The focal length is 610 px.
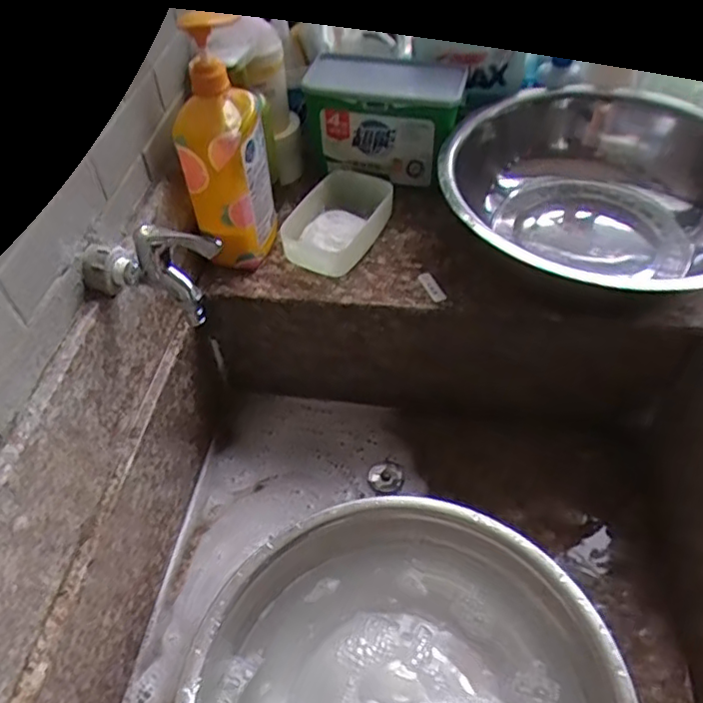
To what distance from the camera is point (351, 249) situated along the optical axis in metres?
0.671

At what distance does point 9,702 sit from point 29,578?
82 mm

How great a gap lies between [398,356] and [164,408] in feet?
0.885

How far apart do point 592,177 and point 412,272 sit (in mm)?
249

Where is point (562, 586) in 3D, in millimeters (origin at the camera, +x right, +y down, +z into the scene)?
(193, 214, 558)

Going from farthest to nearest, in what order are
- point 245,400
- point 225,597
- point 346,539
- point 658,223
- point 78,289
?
point 245,400 → point 658,223 → point 346,539 → point 225,597 → point 78,289

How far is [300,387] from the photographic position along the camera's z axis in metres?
0.802

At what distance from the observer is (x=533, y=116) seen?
667 millimetres

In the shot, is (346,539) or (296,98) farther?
(296,98)

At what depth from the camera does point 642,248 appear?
749mm

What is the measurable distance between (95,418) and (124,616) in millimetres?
219

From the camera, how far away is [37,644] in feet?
1.488

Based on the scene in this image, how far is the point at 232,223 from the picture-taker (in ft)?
2.107

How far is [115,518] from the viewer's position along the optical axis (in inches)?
22.07

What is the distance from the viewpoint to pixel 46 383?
452 mm

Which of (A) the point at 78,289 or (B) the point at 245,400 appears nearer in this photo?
(A) the point at 78,289

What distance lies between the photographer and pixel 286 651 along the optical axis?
1.884 ft

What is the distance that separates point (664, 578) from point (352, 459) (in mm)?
368

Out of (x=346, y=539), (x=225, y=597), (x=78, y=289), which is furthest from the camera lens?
(x=346, y=539)

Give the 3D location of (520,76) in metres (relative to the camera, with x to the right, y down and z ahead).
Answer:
(0.204, -0.332, 0.737)

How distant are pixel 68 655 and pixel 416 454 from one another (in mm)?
428

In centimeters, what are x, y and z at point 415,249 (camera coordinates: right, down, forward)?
(7.5, -11.9, 70.9)

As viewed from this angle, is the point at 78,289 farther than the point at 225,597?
No
